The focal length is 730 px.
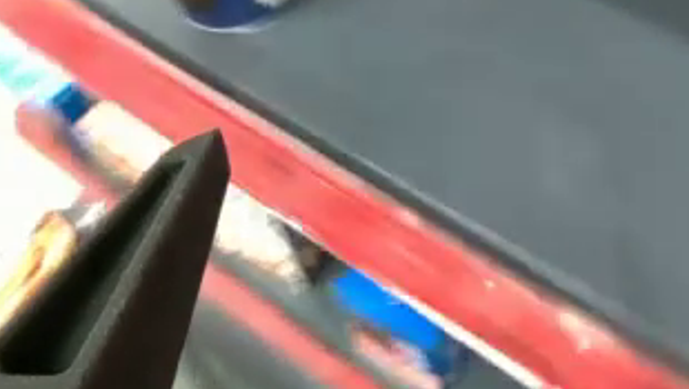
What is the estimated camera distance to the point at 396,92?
1.097 feet

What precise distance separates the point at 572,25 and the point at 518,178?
0.089 metres

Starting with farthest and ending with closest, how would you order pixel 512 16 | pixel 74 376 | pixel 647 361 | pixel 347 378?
pixel 347 378, pixel 512 16, pixel 647 361, pixel 74 376

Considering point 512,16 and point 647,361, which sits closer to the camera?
point 647,361

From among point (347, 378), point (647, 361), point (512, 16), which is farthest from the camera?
point (347, 378)

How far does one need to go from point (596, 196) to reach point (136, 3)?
24.8 centimetres

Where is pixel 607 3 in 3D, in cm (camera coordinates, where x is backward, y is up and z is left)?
(-33.6, 9.3, -12.7)

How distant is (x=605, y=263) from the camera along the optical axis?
274 millimetres

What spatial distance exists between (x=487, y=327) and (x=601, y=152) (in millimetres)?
89

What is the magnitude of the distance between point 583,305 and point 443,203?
7.1cm

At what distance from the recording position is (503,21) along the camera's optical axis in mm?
343

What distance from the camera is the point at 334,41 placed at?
0.356 meters

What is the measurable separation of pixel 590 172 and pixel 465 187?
0.053 metres

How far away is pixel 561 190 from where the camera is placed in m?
0.294

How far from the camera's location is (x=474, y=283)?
294mm

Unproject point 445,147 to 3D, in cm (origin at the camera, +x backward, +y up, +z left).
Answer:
(-31.4, 2.0, -4.5)

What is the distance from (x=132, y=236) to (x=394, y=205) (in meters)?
0.213

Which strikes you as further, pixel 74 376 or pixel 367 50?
pixel 367 50

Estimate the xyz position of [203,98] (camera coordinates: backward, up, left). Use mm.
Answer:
(-357, 45, 65)

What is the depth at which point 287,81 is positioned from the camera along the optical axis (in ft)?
1.142

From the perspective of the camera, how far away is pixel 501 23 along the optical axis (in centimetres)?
34.3

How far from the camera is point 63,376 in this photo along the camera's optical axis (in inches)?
3.19

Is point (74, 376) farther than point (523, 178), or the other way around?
point (523, 178)
